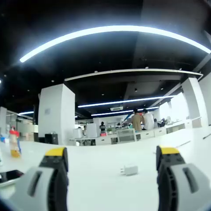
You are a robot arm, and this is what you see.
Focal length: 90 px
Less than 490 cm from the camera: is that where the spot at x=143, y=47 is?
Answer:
yep
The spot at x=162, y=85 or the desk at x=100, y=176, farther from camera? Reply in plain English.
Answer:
The spot at x=162, y=85 is the more distant one.
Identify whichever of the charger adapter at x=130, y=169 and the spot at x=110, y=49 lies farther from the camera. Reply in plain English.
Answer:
The spot at x=110, y=49 is the farther one.
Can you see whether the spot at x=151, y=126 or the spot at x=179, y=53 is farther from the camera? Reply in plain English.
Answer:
The spot at x=151, y=126 is deeper.
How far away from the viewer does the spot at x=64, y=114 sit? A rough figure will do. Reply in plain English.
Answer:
Maybe 283 cm.
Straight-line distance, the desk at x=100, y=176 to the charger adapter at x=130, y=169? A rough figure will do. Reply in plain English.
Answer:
12 cm
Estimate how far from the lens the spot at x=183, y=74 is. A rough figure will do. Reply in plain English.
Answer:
Roughly 304 cm from the viewpoint.
